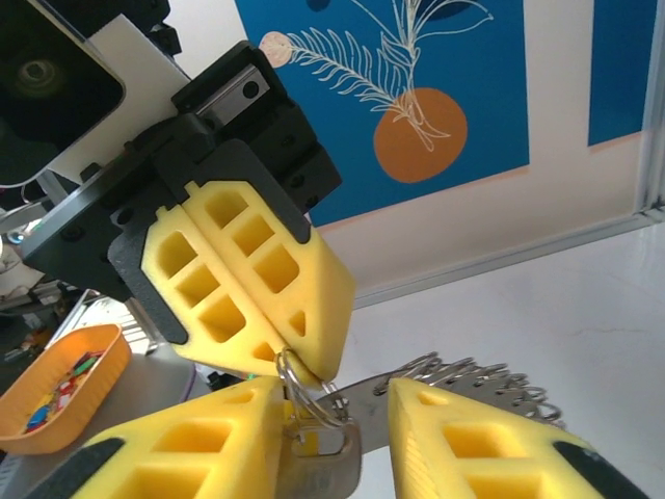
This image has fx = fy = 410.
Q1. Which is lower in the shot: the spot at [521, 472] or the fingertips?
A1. the spot at [521, 472]

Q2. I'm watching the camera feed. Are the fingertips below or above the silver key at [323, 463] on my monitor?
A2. above

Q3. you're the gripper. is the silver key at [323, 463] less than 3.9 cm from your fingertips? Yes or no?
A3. yes

